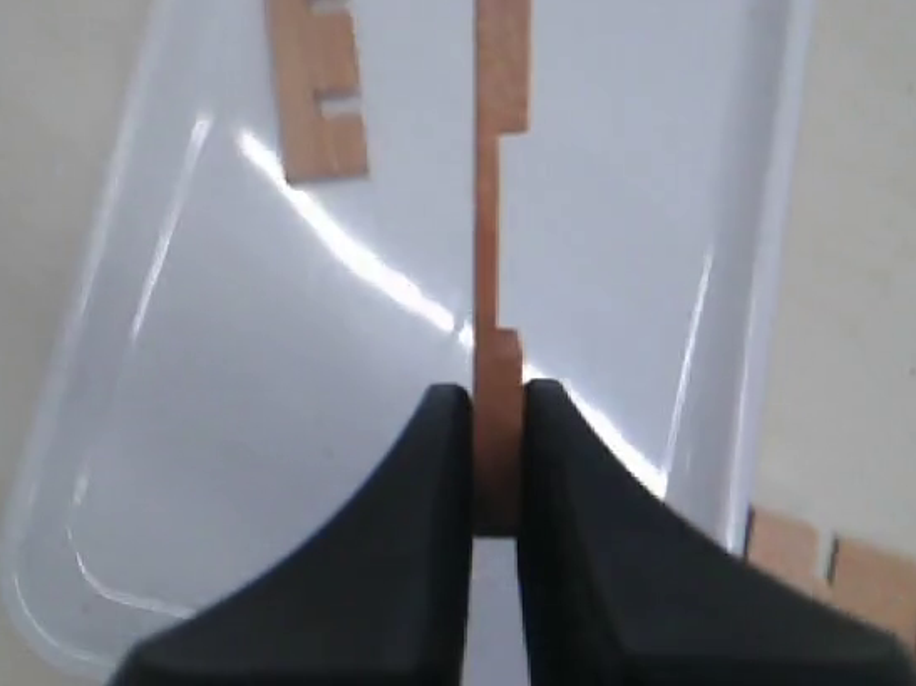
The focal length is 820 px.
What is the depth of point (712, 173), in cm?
25.2
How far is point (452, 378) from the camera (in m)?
0.240
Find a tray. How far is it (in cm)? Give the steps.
Pixel: (260, 327)
Endpoints: (92, 240), (769, 325)
Size in pixels = √((769 - 92)² + (325 - 240)²) = 682 px
Actual size ≈ 19.8 cm
Distance from the camera = focal length · actual size / size in pixels = 820 · 19.8 / 682 = 23.8 cm
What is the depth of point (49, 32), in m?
0.259
